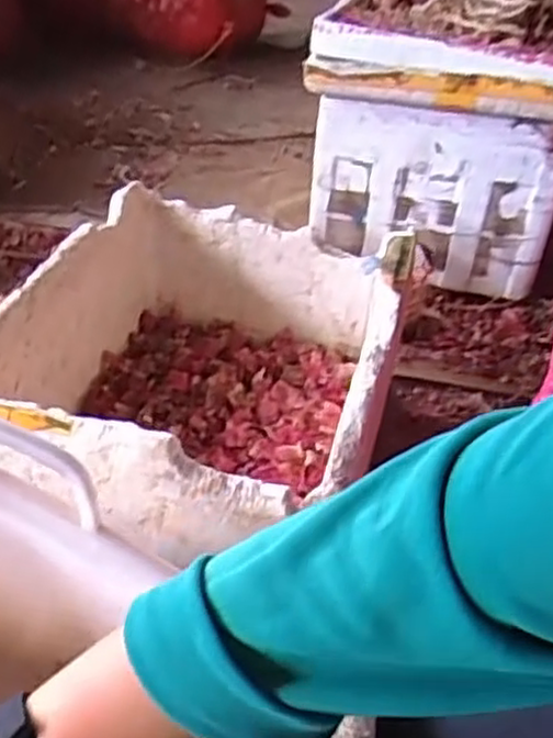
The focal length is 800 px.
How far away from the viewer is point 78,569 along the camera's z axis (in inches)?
21.06

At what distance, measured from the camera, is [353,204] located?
1465mm

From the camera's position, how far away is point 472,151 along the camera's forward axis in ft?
4.466

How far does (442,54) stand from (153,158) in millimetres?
839

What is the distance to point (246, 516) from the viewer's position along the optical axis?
0.761m

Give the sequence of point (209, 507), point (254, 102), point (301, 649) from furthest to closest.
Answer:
point (254, 102)
point (209, 507)
point (301, 649)

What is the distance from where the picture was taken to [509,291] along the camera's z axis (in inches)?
58.15

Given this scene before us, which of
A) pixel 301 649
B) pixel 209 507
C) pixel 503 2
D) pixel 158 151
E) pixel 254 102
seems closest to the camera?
pixel 301 649

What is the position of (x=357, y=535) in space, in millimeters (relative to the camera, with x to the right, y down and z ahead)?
(34, 71, 338)

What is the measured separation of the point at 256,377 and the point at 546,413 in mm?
874

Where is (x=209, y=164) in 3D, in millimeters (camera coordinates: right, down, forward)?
(-164, -478, 1985)

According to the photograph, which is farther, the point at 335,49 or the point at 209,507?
the point at 335,49

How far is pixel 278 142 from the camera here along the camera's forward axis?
7.042ft

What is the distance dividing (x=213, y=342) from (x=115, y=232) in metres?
0.217

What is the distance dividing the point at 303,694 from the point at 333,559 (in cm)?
6.4

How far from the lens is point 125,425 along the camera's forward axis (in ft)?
2.443

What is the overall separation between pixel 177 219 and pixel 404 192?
0.418 metres

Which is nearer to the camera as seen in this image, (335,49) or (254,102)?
(335,49)

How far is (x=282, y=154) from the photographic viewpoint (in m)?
2.082

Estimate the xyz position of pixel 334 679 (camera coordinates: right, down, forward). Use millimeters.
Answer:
(26, 137, 343)

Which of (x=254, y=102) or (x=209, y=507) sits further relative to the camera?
(x=254, y=102)

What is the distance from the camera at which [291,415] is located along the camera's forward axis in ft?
3.646

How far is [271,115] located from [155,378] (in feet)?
4.269
